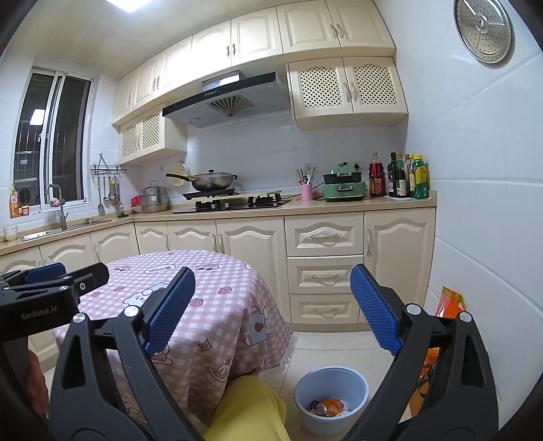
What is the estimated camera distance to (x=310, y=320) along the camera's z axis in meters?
1.110

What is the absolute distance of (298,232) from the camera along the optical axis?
106.2 centimetres

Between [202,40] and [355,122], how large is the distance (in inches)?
54.52

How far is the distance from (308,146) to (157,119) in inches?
52.57

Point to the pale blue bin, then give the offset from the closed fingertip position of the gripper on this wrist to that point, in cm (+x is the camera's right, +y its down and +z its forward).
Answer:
(331,383), offset (22.2, 63.2, 43.8)

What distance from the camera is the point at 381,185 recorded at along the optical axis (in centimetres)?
121.7

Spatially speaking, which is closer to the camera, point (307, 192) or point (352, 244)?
point (352, 244)

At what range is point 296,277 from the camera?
1.095 metres

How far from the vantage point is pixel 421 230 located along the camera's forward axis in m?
0.877

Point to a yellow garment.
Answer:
(251, 410)

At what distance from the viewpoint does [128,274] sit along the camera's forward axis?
47.3cm

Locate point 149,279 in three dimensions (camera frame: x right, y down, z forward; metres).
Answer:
(-0.320, 0.182, 0.452)

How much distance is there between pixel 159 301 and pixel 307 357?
1152 millimetres

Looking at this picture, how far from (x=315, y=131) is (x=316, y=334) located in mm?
1421

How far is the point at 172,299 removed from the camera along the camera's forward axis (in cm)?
8.9

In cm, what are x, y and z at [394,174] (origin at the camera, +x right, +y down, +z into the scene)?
(71.2, -20.0, 106.7)

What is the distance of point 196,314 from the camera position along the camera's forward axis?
0.999ft

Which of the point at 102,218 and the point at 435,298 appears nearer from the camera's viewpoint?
the point at 435,298

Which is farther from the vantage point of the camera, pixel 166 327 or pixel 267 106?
pixel 267 106

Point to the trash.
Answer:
(328, 406)
